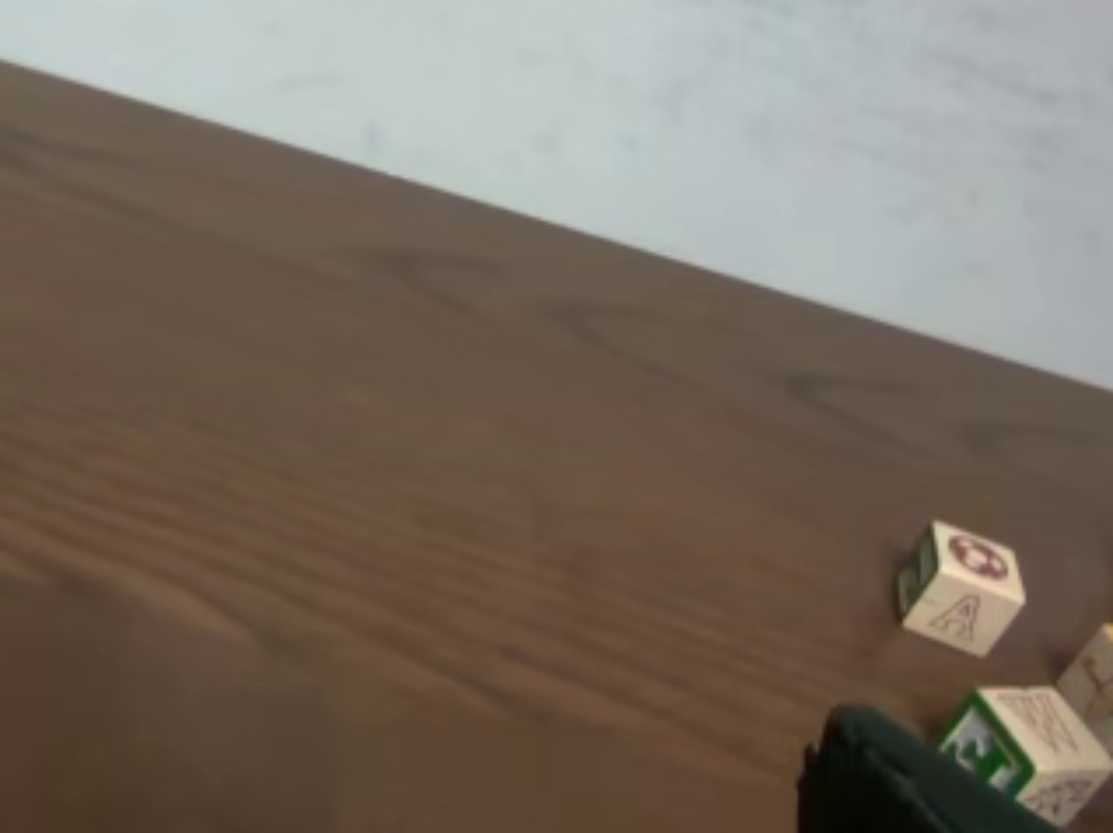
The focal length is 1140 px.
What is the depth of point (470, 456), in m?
0.416
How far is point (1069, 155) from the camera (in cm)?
55.9
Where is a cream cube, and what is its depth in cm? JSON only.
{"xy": [960, 596], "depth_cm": 38.4}
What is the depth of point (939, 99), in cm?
55.3
